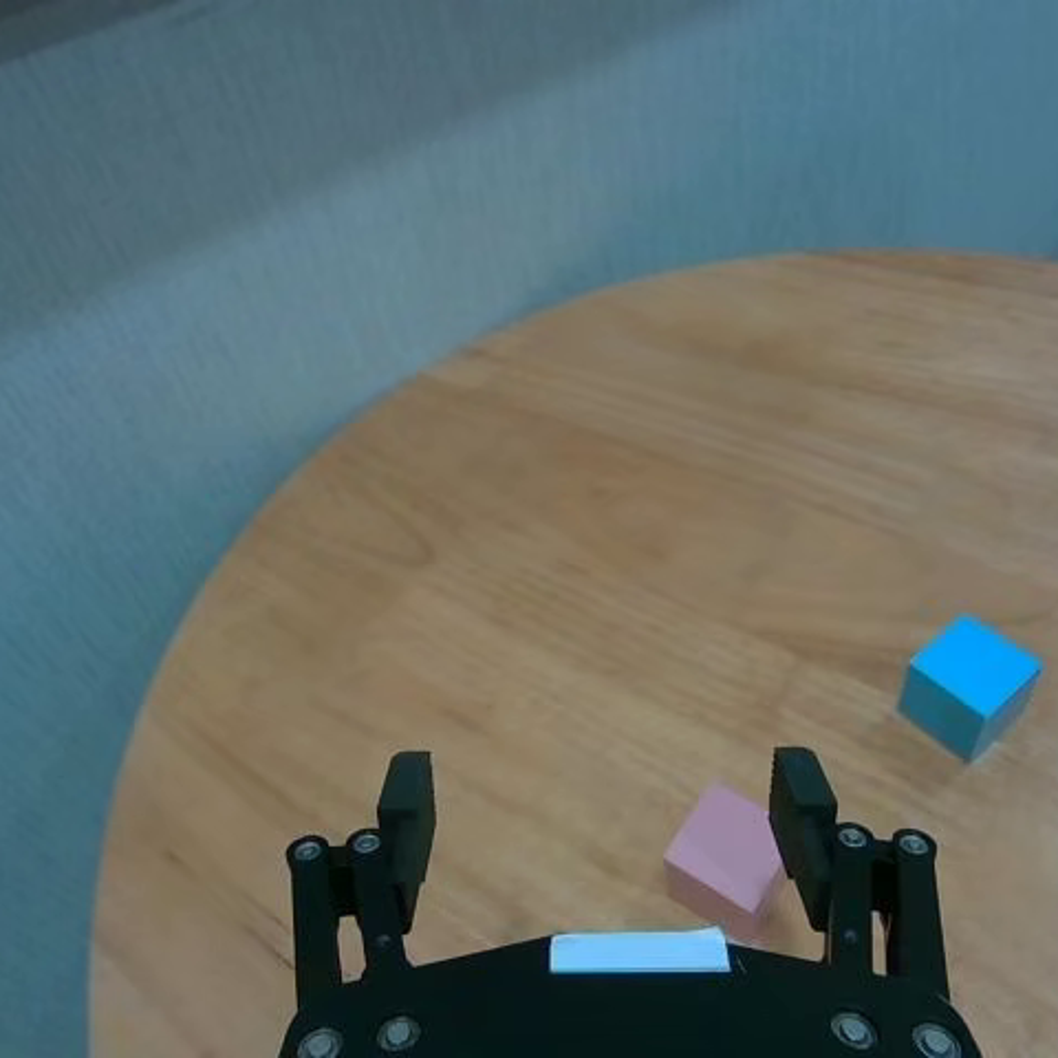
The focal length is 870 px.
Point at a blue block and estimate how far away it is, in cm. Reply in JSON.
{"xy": [970, 682], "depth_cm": 28.0}
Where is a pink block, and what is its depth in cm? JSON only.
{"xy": [721, 858], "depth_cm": 25.4}
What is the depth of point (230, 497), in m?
0.465
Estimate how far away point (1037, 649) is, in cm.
31.8
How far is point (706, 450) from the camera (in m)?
0.419
